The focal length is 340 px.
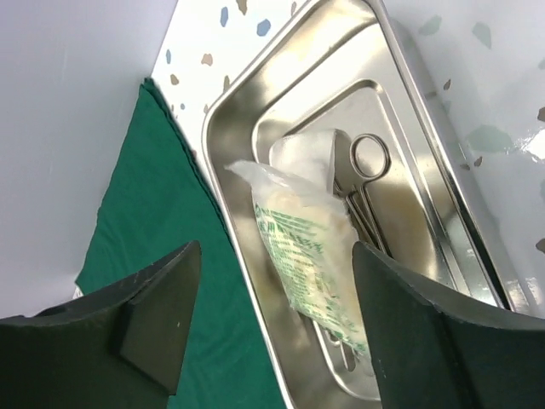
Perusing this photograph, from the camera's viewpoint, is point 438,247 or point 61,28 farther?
point 61,28

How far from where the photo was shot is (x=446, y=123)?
0.170 m

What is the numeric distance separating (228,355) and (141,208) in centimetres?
22.3

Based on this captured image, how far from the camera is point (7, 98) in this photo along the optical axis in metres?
0.324

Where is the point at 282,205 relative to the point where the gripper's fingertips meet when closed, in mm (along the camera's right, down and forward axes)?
(3, -20, 15)

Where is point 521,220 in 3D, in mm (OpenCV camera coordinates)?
(113, 5, 154)

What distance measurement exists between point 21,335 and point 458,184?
0.137 m

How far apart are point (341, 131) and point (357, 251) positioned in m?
0.098

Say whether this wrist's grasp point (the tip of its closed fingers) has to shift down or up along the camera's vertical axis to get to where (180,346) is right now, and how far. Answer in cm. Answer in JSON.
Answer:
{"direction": "down", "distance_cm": 3.1}

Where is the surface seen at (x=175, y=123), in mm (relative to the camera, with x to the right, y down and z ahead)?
(-111, -93, 357)

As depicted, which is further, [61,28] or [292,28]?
[61,28]

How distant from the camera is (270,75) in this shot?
0.213 metres

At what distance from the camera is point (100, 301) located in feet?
0.270

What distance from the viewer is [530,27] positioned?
0.141 meters

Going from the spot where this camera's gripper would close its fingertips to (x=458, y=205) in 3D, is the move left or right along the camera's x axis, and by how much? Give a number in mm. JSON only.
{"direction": "right", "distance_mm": 72}

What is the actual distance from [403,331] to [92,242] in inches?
26.54

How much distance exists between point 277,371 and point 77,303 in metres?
0.180

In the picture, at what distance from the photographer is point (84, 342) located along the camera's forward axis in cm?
6.1

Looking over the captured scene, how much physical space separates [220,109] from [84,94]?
220 mm

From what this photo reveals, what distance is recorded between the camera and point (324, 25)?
18.1 centimetres

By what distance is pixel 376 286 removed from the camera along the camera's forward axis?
115 mm

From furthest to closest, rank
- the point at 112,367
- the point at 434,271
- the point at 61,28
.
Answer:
the point at 61,28
the point at 434,271
the point at 112,367

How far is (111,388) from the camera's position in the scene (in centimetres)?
7.2

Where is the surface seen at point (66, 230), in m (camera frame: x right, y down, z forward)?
(-0.371, 0.036, 0.579)

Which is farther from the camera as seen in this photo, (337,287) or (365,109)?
(365,109)

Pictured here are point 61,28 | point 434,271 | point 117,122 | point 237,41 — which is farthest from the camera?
point 117,122

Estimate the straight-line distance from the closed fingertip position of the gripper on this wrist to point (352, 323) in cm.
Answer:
5.7
